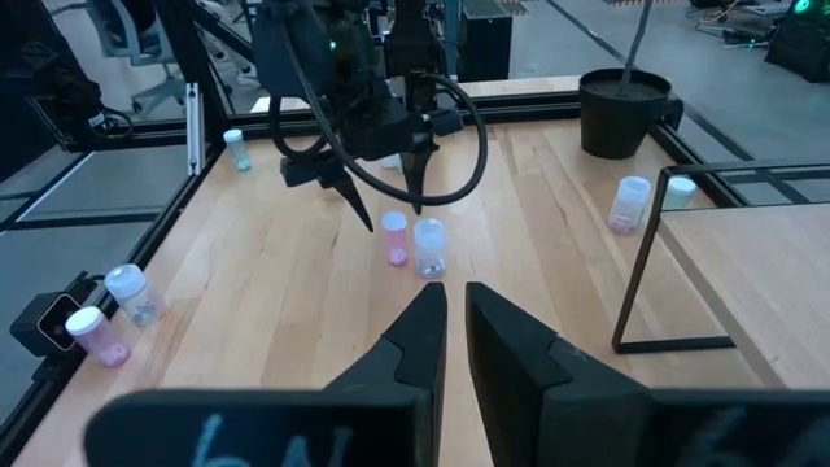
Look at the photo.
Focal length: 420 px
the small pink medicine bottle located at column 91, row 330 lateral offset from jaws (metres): left 0.301
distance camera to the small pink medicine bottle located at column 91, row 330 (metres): 0.369
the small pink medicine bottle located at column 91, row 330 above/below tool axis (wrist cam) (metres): down 0.158
